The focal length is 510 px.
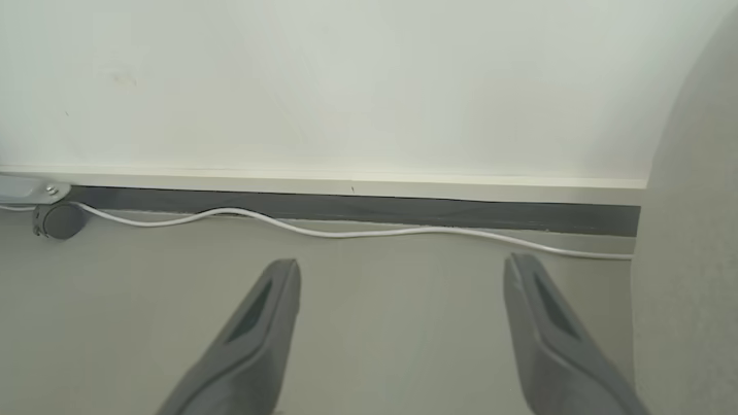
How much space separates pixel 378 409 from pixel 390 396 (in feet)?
0.05

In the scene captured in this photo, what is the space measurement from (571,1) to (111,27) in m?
0.48

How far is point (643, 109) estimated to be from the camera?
1.506 feet

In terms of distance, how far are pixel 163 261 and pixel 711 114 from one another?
0.64 metres

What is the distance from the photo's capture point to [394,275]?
0.58 metres

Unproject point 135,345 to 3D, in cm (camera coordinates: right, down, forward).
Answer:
(-26.5, 15.7, 57.7)

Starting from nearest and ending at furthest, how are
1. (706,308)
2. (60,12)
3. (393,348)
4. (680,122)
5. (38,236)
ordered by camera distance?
(706,308) → (680,122) → (393,348) → (60,12) → (38,236)

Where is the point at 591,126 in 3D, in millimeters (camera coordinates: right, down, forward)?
(216, -80, 487)

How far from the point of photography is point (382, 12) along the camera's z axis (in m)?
0.47

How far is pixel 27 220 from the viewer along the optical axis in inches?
32.94

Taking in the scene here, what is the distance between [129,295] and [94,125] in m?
0.24

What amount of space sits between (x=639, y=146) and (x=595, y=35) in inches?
5.03

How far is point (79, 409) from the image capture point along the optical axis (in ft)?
1.73

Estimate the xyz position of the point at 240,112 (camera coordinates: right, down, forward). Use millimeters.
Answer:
(-152, -111, 605)

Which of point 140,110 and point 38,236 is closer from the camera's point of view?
point 140,110

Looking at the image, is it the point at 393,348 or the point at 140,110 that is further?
the point at 140,110

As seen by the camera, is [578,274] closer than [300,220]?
Yes

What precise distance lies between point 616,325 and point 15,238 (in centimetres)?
85.8

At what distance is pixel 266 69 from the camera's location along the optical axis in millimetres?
552

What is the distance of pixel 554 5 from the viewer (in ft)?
1.38

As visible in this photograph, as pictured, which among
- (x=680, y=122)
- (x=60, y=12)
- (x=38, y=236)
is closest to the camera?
(x=680, y=122)

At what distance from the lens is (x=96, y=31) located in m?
0.58

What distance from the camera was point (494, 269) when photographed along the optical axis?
0.56m
